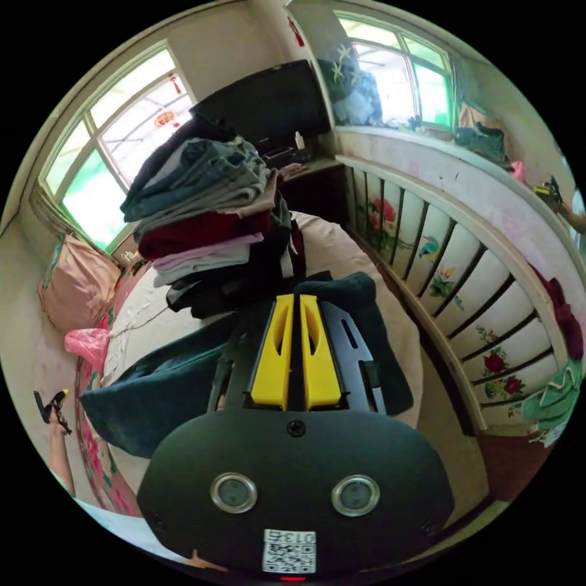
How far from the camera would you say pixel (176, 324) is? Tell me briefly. Somewhere near 46.2 cm.
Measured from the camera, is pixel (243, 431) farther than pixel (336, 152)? no
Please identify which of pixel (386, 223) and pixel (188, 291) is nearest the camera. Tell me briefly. Going with pixel (188, 291).
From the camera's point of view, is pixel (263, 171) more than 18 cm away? yes
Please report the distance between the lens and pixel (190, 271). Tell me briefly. About 32.4 cm from the camera.
